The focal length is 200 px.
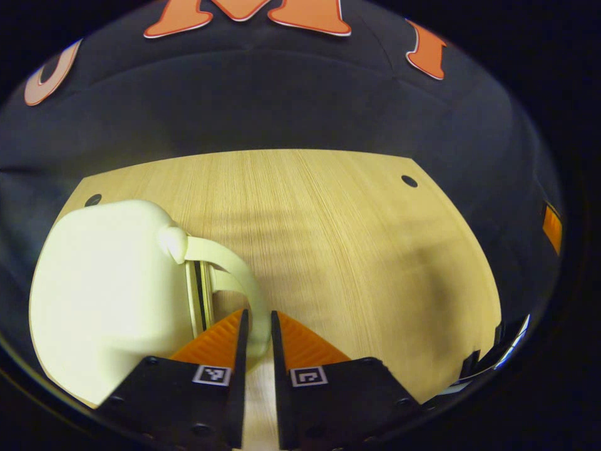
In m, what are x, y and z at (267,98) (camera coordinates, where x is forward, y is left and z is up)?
(0.359, 0.057, 0.321)

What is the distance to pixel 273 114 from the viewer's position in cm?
40.1

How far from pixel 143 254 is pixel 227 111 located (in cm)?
40.8

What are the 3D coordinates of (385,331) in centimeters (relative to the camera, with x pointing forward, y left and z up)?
(26.9, -15.1, -19.4)

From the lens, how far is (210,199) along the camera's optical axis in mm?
394

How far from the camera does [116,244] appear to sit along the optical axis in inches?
4.03

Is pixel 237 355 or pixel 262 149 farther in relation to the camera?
pixel 262 149

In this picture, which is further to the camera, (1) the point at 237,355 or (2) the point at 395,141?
(2) the point at 395,141

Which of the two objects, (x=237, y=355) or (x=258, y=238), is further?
(x=258, y=238)

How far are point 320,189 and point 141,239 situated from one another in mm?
405

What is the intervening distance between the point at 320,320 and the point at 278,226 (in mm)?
208

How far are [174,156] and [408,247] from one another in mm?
634

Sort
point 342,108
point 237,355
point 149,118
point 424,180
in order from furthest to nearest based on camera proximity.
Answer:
point 424,180 > point 342,108 > point 149,118 > point 237,355

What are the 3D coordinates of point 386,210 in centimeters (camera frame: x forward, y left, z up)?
(46.1, -21.4, 4.1)

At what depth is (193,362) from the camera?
0.204ft

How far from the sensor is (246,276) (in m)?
0.15

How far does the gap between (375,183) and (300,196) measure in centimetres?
23.4

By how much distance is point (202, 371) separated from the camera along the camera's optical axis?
5.5 cm

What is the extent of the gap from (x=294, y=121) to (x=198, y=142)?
0.814 feet

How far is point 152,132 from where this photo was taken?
33.4 centimetres

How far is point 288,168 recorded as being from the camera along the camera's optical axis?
49.8cm

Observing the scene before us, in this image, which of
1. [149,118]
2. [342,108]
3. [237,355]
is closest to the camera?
[237,355]

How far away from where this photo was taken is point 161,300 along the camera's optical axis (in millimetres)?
104
